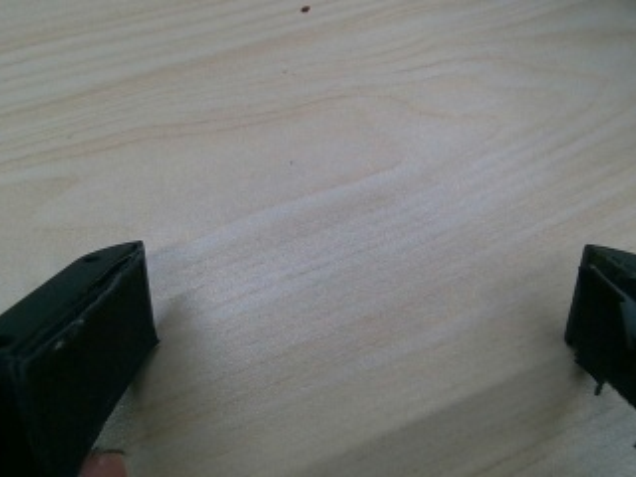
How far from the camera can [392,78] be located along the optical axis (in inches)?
6.51

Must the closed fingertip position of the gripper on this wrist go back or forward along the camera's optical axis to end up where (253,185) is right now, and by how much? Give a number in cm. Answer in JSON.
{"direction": "forward", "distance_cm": 3.3}

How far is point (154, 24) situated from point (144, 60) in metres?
0.02

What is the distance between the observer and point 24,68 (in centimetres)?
16.7

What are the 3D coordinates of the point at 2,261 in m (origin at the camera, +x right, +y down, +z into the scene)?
(-0.100, 0.007, 0.136)

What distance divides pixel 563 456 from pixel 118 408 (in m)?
0.12

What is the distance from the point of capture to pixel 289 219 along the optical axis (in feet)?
0.46

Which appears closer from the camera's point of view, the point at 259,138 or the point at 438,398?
the point at 438,398

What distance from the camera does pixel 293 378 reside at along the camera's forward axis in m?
0.12

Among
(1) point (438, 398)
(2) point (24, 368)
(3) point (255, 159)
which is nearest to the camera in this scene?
(2) point (24, 368)

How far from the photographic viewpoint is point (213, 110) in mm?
159

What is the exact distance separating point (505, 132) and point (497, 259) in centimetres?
5.0

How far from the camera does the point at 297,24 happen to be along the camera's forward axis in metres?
0.18

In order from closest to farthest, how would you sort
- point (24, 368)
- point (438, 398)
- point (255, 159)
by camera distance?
point (24, 368) → point (438, 398) → point (255, 159)

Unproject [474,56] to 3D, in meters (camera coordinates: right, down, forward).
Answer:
(0.062, -0.072, 0.170)

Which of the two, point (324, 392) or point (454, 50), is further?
point (454, 50)

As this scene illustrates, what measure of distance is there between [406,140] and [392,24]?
58 millimetres

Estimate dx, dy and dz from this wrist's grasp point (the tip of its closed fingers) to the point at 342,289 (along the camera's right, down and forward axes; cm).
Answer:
(-0.3, 0.8, 1.9)

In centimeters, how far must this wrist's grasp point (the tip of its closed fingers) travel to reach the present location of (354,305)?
2.1

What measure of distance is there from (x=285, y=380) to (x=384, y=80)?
0.12 m

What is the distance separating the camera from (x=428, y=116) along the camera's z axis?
0.519 ft

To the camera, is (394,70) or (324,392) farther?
(394,70)

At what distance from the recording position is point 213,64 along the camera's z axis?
168mm

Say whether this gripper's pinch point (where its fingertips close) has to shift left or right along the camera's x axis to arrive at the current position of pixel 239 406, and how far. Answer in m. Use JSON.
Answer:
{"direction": "left", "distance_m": 0.032}

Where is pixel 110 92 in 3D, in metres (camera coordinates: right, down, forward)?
(-0.078, -0.055, 0.163)

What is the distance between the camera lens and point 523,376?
12.3 centimetres

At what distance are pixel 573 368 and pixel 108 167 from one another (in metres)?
0.16
